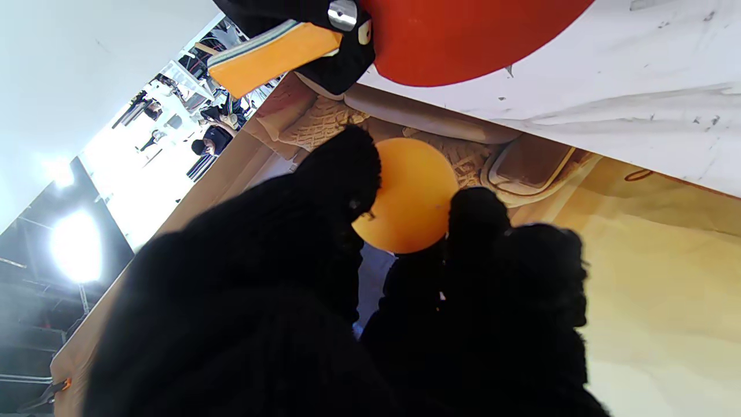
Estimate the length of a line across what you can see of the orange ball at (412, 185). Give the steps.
Physical span ≈ 4.2 cm
Opposite edges: (393, 251), (425, 142)
Span in pixels = √((425 - 393)² + (251 - 142)²) = 114 px
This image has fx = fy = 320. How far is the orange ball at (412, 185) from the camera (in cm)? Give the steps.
Distance from the camera = focal length × physical span / span in pixels = 320 × 4.2 / 114 = 11.8 cm
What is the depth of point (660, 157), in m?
0.36
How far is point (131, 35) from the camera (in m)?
0.94
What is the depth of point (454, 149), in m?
0.63
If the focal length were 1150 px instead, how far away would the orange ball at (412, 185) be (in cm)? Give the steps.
Distance from the camera = focal length × physical span / span in pixels = 1150 × 4.2 / 114 = 42.4 cm
